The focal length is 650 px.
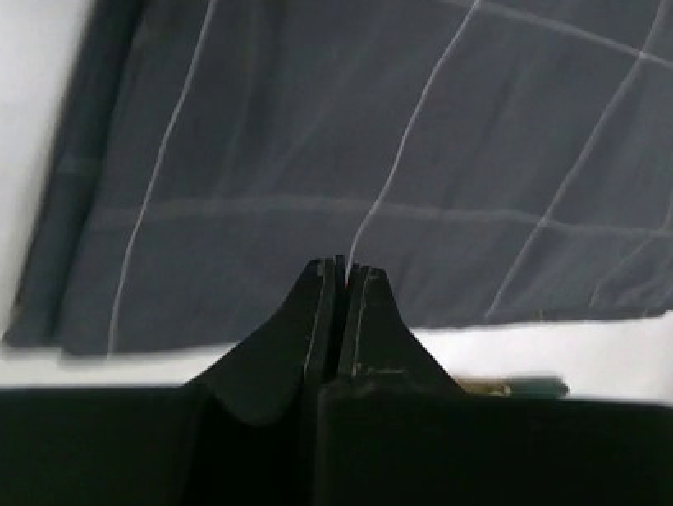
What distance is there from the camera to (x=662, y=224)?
379mm

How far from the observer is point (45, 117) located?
17.6 cm

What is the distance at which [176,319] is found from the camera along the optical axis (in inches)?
9.48

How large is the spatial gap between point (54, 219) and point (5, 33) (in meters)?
0.058

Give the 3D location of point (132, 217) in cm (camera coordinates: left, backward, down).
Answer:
(6.3, -20.3, -1.1)

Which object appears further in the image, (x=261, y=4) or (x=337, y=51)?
(x=337, y=51)

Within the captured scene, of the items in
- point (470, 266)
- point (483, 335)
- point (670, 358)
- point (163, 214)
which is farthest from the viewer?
point (670, 358)

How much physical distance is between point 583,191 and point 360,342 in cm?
25.2

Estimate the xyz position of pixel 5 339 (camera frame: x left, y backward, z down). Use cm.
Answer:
(10.9, -21.9, 2.8)

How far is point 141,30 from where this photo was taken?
0.555ft

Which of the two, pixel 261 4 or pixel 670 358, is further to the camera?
pixel 670 358

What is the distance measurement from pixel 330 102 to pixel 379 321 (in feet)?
0.395

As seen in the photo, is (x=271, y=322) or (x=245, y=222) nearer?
(x=271, y=322)

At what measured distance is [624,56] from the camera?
0.869 feet

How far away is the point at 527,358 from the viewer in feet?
1.411

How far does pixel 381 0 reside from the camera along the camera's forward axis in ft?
0.639

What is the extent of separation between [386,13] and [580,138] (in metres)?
0.132

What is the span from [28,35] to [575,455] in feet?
0.553

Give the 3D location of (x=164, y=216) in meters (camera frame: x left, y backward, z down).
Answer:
(0.054, -0.208, -0.012)

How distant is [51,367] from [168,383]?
0.049m

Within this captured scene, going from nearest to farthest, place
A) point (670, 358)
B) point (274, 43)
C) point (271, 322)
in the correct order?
1. point (271, 322)
2. point (274, 43)
3. point (670, 358)

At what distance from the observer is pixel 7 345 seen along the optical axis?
0.222 metres

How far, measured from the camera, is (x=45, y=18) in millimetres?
159
